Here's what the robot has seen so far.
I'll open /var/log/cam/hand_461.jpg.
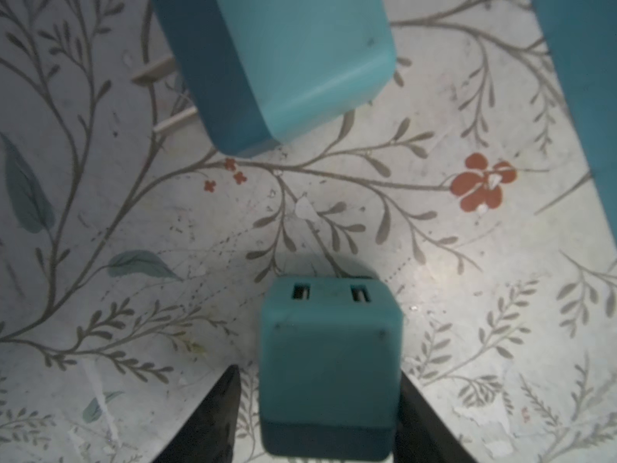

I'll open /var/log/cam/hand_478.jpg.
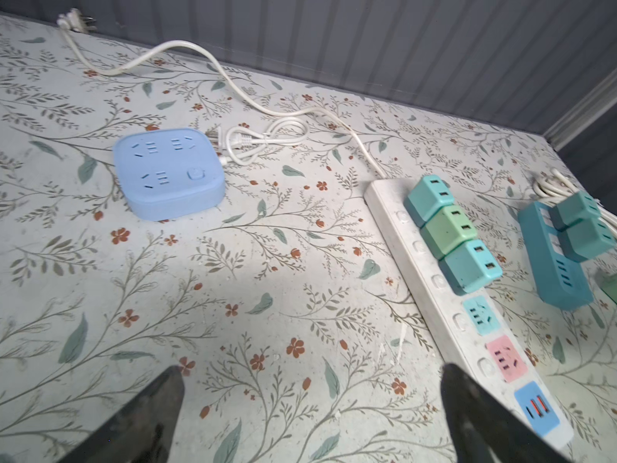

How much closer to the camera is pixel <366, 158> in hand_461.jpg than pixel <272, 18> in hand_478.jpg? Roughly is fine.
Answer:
360 mm
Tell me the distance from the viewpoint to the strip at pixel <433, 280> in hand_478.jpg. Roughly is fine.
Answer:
282 mm
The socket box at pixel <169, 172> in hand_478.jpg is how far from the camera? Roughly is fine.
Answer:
272 mm
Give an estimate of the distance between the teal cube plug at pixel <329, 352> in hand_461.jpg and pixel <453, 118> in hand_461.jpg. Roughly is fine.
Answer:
75 mm
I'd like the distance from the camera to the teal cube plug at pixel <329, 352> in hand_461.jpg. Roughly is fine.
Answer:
70 mm
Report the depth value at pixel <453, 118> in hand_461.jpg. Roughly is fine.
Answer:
79 mm
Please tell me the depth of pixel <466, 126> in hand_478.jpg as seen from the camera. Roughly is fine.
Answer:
560 mm
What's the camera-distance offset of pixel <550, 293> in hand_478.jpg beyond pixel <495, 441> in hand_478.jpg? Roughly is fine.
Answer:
274 mm
